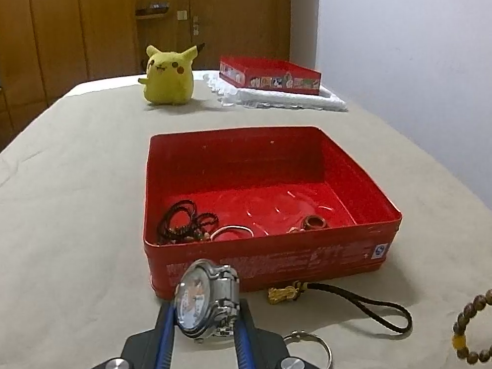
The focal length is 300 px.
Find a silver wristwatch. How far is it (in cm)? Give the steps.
Position in the image: (207, 291)
Opposite edges: (206, 259), (206, 337)
Span in the image = 337 - 259 = 78 px
True span: about 3.0 cm
Distance from the camera = focal length * true span / span in the image = 300 * 3.0 / 78 = 11.5 cm
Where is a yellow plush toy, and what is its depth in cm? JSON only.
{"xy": [168, 83], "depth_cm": 67.3}
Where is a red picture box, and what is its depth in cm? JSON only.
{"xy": [265, 74], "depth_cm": 71.7}
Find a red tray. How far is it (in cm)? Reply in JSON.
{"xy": [259, 177], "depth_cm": 43.3}
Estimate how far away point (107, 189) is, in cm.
42.2
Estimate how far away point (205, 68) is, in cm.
249.7
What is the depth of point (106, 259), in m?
0.315
